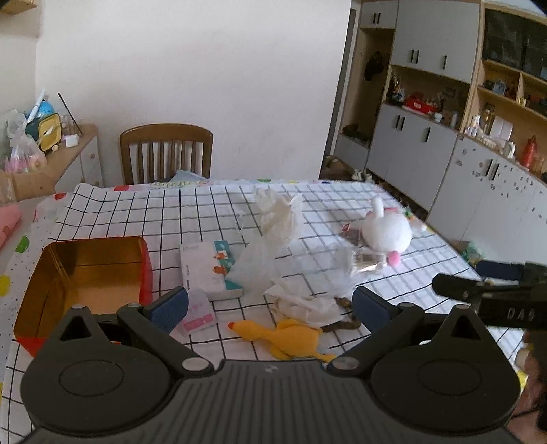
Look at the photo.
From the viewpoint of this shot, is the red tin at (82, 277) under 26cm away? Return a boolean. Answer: False
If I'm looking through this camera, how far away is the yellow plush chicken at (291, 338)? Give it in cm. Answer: 28.3cm.
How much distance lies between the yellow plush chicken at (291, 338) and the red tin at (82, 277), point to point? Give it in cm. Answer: 34.1cm.
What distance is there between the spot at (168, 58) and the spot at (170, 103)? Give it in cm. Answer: 22.6cm.
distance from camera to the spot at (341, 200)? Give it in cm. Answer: 66.6cm.
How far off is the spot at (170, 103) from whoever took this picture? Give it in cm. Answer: 104.5cm.
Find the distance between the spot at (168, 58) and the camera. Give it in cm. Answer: 91.2cm.
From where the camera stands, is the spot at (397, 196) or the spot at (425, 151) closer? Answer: The spot at (425, 151).
